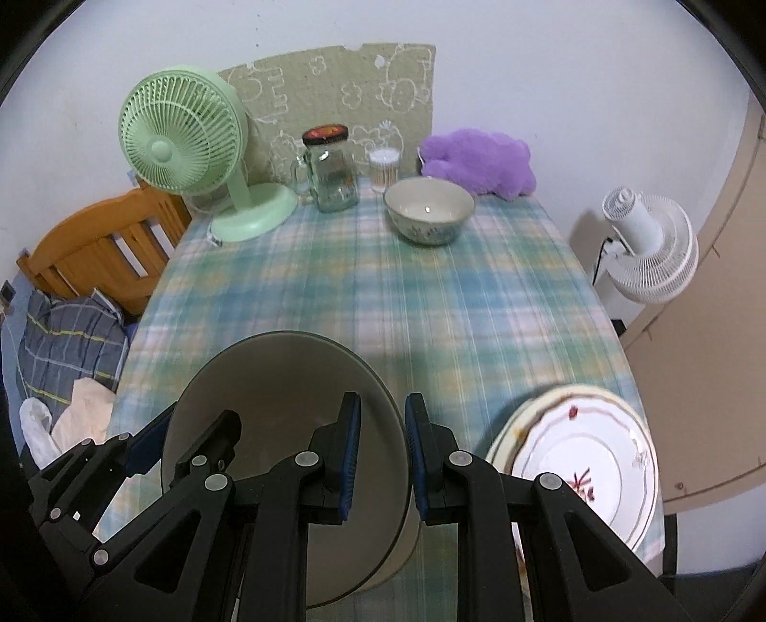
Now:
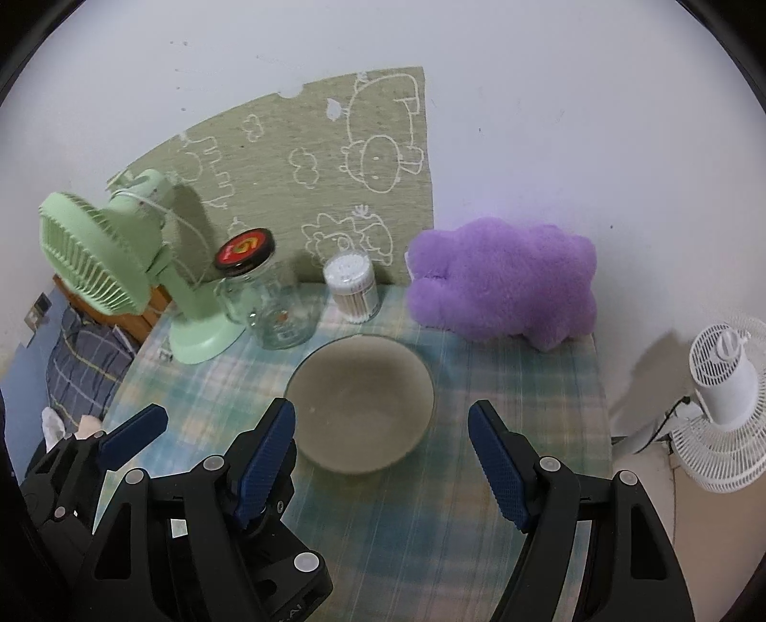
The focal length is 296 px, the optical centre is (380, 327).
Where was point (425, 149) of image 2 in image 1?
[431, 90]
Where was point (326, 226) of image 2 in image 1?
[358, 134]
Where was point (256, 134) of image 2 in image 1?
[319, 70]
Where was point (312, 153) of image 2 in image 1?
[359, 86]
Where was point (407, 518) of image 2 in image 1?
[474, 273]
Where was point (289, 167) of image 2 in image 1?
[340, 93]
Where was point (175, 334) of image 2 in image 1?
[226, 222]
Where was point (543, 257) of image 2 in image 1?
[501, 145]
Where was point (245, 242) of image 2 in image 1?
[327, 128]
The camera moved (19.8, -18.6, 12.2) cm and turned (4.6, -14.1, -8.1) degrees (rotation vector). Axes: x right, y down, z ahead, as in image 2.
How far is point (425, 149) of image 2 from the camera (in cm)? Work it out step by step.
In image 1: (431, 90)
Lens distortion: too large to triangulate
Estimated depth ≈ 26.5 cm
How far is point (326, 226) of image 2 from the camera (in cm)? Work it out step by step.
In image 1: (358, 134)
Lens distortion: too large to triangulate
Estimated depth ≈ 36.8 cm
